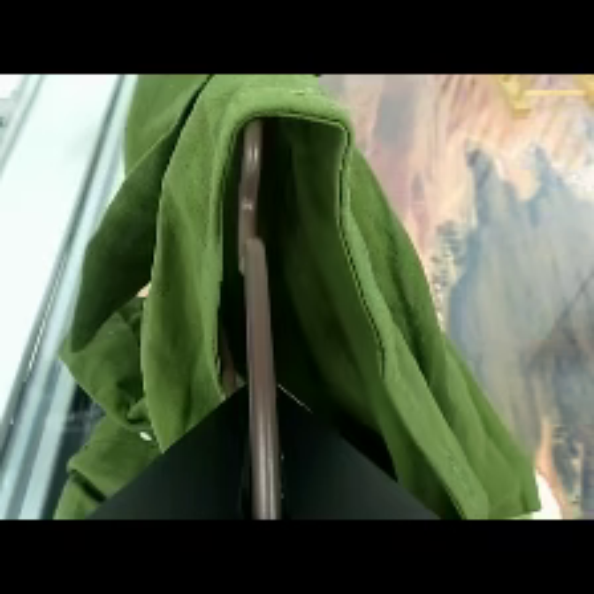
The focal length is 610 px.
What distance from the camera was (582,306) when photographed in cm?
49.1

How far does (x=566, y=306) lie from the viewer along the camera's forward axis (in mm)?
491

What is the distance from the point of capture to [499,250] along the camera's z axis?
0.53m

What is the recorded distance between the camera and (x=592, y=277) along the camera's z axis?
0.51 m

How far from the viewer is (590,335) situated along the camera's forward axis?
0.47m
